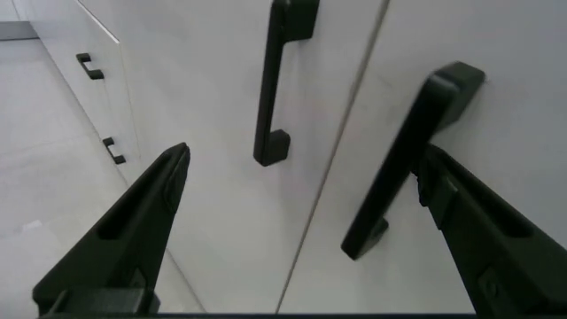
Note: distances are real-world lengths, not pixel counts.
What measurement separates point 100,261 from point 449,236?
0.332 ft

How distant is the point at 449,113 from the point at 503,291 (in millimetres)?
50

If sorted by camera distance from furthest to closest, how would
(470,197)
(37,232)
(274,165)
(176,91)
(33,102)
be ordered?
(33,102), (37,232), (176,91), (274,165), (470,197)

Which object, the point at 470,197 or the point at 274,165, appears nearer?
the point at 470,197

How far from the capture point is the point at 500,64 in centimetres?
8.7

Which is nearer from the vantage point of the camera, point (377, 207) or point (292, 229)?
point (377, 207)

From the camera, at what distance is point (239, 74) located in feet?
0.658

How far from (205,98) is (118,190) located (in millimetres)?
751

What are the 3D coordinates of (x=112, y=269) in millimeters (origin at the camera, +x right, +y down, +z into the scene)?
(-38, 25, 65)

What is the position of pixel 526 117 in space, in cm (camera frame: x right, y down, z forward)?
(7.6, -1.3, 8.7)

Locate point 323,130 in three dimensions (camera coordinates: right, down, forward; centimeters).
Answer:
(2.3, -1.5, 15.6)

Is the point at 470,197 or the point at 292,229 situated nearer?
the point at 470,197

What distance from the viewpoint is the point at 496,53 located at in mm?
87

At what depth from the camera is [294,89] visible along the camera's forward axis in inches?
6.36

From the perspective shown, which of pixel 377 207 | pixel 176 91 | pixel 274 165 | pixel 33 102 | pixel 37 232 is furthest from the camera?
pixel 33 102

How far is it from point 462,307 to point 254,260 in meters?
0.203

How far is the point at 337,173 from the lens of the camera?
6.24 inches

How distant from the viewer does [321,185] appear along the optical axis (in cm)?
17.3

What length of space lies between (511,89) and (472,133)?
0.018 metres

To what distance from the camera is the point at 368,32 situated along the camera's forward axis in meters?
0.118

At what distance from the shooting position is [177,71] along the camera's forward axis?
290mm

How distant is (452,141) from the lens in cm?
10.7
